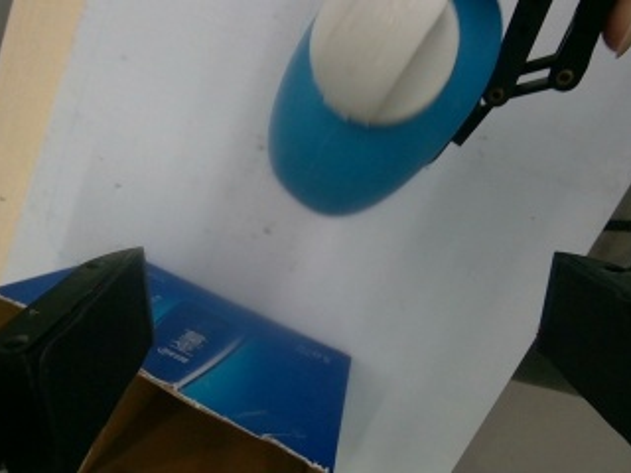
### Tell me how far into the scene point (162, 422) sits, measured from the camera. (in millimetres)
Looks like 354 mm.

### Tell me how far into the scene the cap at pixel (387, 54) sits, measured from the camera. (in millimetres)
Looks like 88 mm.

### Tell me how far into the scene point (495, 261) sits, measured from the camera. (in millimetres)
Looks like 377 mm.

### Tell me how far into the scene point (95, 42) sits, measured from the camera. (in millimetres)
Looks like 395 mm.

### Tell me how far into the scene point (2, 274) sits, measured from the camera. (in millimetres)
Looks like 444 mm.

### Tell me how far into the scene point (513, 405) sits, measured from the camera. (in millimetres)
Looks like 1085 mm.

